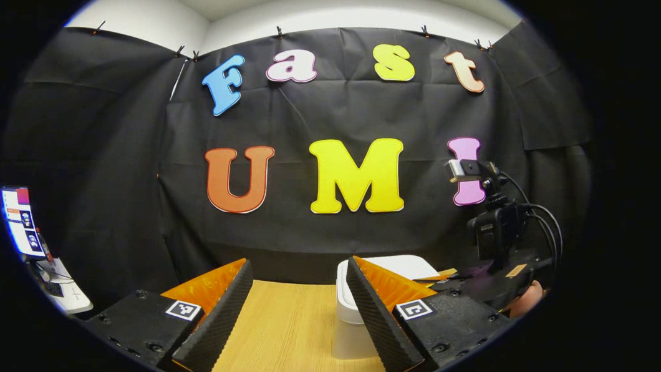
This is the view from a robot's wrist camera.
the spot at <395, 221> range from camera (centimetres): 68.7
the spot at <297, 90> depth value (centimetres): 69.1
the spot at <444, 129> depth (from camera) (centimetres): 67.7
